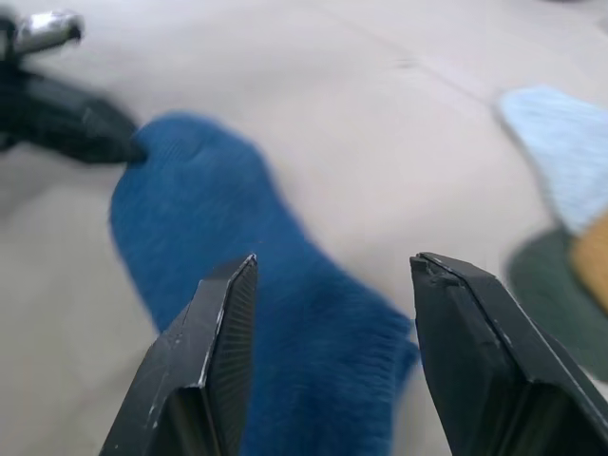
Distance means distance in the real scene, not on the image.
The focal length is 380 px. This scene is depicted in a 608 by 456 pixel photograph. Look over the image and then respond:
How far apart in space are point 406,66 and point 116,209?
25.9 cm

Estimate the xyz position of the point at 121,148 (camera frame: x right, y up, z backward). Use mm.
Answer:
(-73, 32, -153)

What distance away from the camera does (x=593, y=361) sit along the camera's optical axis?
6.04 inches

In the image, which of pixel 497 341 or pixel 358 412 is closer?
pixel 497 341

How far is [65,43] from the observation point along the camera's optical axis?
179mm

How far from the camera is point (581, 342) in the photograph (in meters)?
0.158

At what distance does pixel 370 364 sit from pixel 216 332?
0.250ft

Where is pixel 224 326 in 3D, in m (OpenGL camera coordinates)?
(-0.014, -0.018, -0.069)

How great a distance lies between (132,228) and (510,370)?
145mm

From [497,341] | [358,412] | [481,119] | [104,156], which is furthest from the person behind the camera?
[481,119]

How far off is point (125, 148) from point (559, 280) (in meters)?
0.205

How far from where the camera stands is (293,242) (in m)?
0.168

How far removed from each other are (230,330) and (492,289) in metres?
0.051

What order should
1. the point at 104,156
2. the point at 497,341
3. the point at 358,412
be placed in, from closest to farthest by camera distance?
the point at 497,341 < the point at 358,412 < the point at 104,156

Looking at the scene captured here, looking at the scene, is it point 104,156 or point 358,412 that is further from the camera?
point 104,156

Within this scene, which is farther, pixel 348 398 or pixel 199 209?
pixel 199 209

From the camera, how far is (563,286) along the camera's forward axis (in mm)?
174

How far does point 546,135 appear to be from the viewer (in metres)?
0.250

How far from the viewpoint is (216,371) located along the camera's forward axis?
63 mm

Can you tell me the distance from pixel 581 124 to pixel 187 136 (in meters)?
0.263

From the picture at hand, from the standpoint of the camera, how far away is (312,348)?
131 mm

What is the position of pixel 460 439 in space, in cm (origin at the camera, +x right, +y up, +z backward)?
(3.0, -3.9, -6.8)

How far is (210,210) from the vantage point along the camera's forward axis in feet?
0.541
